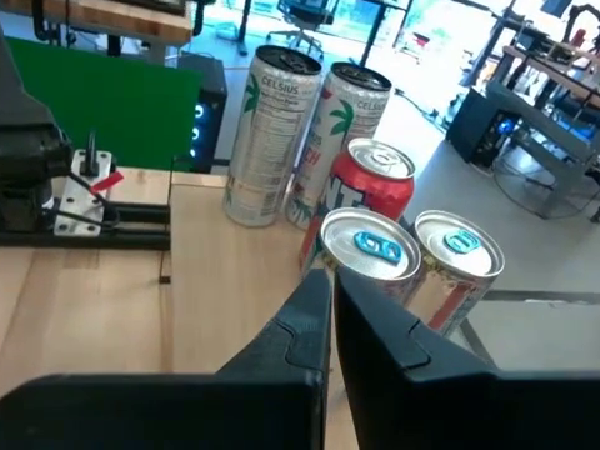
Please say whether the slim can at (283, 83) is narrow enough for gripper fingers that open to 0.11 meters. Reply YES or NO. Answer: YES
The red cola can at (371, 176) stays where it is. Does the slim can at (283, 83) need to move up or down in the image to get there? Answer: down
